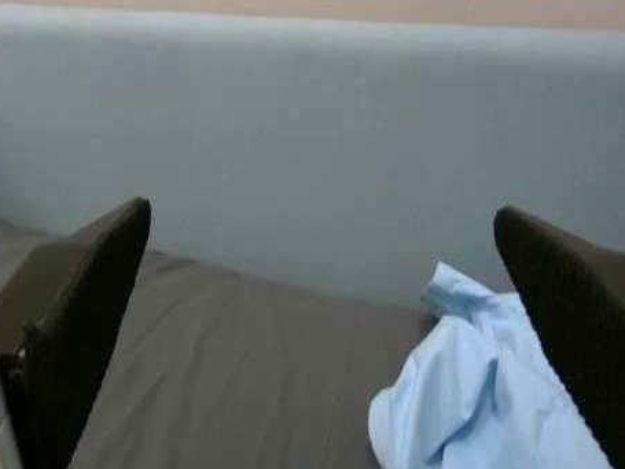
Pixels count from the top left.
Pick the nearer of the point at (388, 268) and the shirt located at (493, 417).
Answer: The shirt located at (493, 417) is closer.
Give the depth of the point at (367, 69) relative to the camera. Answer in cm.
Answer: Roughly 71.1cm from the viewpoint.
The point at (525, 107) — depth (cm)?
Answer: Roughly 67.4cm.
I want to know how far the point at (326, 394) is from the camera. Answer in cm.
Answer: I'd say 52.2cm.
